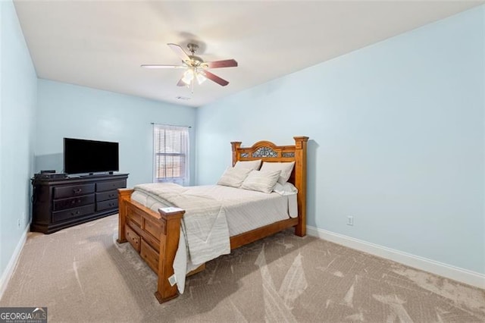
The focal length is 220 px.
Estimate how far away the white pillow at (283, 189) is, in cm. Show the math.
Edge pixels: (273, 191), (297, 190)
Physical size ≈ 36.0 cm
Apparent size = √((297 − 273)² + (191 − 190)²) = 24 px
Distance = focal length × physical size ÷ apparent size = 220 × 36.0 ÷ 24 = 330.0 cm
